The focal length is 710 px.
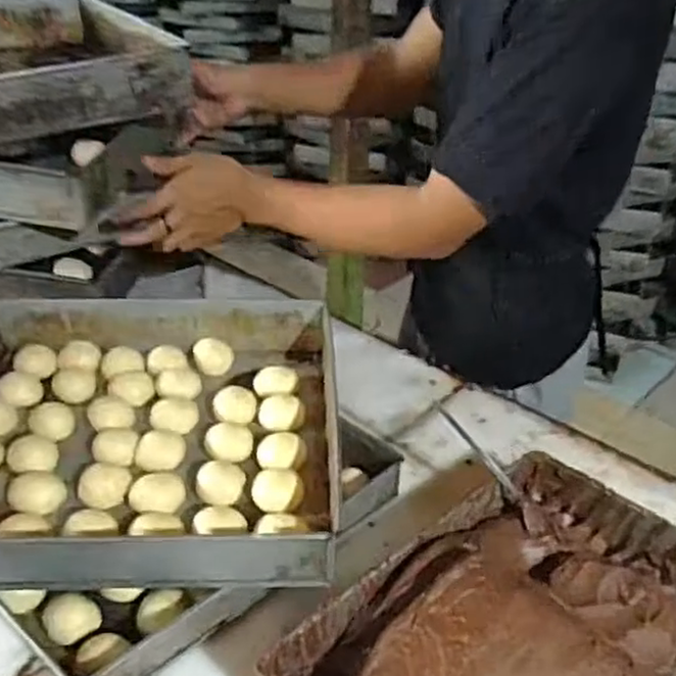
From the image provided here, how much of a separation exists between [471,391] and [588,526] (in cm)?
27.3

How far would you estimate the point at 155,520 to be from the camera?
0.634 meters

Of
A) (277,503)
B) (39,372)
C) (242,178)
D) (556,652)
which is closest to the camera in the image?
(556,652)

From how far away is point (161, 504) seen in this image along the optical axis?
26.33 inches

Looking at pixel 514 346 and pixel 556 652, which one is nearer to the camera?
pixel 556 652

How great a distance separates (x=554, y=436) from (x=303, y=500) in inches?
14.39

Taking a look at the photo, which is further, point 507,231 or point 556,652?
point 507,231

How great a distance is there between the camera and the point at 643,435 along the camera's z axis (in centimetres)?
218.4

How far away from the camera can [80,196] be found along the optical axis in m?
0.900

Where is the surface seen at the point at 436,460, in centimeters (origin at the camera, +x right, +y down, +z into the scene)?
(12.2, 15.6, 85.4)

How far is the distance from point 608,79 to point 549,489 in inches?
16.19

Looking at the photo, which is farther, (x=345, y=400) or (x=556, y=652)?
(x=345, y=400)

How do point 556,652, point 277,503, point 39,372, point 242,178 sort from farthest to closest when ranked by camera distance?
point 242,178
point 39,372
point 277,503
point 556,652

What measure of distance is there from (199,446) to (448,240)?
364mm

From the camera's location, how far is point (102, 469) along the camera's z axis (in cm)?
68.0

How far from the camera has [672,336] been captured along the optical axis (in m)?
2.606

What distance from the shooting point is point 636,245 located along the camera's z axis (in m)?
2.309

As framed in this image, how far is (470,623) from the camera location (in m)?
0.535

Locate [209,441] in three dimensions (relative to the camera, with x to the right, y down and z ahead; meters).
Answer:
(-0.135, 0.116, 0.744)

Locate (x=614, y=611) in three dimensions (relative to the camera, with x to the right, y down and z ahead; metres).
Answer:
(0.270, 0.268, 0.641)

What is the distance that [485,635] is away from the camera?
51.7cm

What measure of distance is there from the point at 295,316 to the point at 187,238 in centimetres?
18.0

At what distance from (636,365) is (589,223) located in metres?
1.895
